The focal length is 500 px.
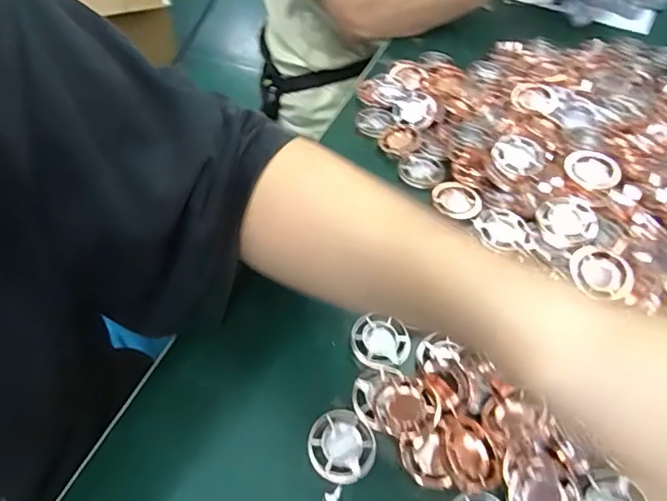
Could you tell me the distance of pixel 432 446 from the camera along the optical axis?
0.30 m

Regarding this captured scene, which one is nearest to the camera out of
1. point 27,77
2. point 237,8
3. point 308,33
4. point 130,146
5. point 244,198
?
point 27,77

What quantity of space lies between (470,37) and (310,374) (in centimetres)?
54.0

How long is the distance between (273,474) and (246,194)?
0.17m

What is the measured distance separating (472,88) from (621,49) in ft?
0.78

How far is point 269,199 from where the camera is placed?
0.899 ft

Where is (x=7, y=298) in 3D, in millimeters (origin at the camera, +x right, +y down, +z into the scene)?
(-154, 23, 238)

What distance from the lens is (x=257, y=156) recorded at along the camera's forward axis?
28.3 cm

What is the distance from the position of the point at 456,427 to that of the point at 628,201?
0.23 m

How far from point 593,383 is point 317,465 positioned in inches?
7.08

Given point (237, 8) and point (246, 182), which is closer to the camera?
point (246, 182)

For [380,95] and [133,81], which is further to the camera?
[380,95]

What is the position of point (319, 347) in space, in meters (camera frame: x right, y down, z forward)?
(-0.010, 0.067, 0.346)

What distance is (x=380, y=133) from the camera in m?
0.49

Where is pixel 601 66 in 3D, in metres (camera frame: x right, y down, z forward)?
(0.291, -0.199, 0.547)

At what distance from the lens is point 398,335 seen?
1.132ft

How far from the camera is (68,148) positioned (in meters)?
0.22

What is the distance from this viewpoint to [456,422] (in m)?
0.30

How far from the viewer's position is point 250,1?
248.3 centimetres

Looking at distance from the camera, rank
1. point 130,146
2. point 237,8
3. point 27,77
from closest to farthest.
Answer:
1. point 27,77
2. point 130,146
3. point 237,8

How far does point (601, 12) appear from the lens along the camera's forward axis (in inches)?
26.65

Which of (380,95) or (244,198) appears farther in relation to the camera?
(380,95)

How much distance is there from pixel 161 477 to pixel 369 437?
127mm
